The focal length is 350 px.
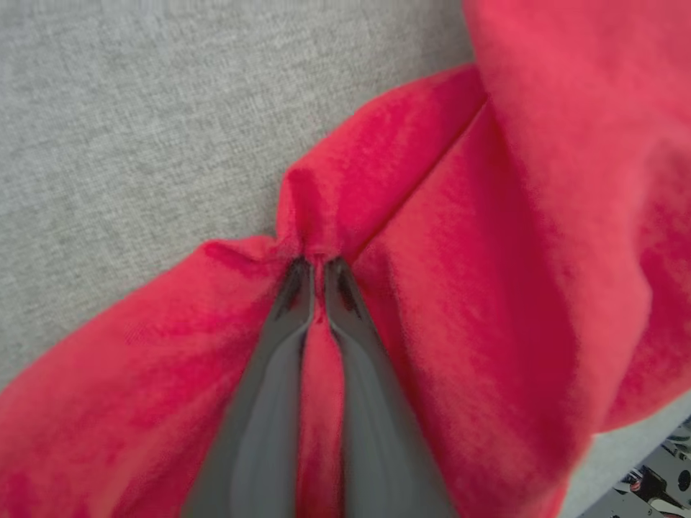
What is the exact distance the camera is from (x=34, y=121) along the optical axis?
7.1 centimetres

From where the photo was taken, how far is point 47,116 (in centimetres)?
7.2

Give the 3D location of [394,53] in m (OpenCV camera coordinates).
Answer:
(0.014, -0.059, 0.100)

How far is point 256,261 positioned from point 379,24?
0.076 m

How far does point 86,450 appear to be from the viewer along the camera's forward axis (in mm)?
71

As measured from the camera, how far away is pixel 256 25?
0.286 feet

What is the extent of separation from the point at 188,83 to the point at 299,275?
56mm

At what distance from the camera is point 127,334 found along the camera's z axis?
75 mm

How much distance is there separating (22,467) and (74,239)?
0.051 meters

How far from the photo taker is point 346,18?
9.5cm

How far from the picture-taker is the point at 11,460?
66 mm

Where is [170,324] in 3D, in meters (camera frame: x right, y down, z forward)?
(-0.041, 0.015, 0.078)

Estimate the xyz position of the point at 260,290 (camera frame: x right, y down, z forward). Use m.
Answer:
(-0.021, 0.008, 0.086)

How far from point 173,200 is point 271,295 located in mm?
34

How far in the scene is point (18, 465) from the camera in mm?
66

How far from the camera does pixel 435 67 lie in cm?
10.4

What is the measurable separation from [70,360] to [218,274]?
0.124 ft

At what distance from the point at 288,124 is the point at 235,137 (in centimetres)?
1.4
